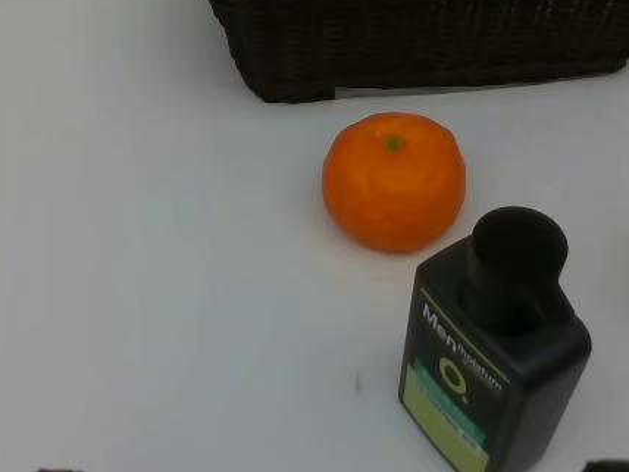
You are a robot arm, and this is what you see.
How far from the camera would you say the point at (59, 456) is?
About 39cm.
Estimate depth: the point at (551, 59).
Its depth is about 54cm.
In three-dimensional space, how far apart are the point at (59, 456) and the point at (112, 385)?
4cm
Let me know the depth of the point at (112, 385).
Depth: 42cm.
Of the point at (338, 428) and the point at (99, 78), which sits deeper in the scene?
The point at (99, 78) is more distant.
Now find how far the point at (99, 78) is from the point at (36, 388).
It comes to 22cm.
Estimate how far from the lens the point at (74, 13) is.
The camera is 59cm from the point at (74, 13).
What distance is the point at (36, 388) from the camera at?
I'd say 41cm.
